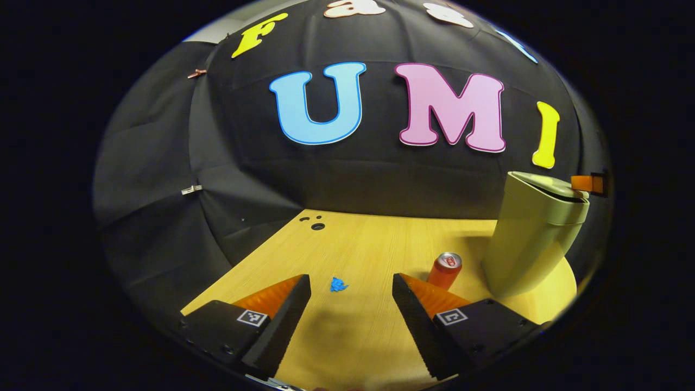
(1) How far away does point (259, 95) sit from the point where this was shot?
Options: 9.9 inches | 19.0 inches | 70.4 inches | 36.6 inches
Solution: 19.0 inches
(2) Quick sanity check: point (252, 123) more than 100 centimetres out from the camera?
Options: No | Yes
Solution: No
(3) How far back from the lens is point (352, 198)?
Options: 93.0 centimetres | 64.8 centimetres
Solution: 64.8 centimetres
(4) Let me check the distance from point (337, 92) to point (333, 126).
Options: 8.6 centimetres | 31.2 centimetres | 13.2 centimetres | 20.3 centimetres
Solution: 13.2 centimetres
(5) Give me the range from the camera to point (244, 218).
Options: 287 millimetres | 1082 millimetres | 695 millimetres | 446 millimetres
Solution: 695 millimetres
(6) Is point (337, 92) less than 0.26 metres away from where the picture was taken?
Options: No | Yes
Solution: No
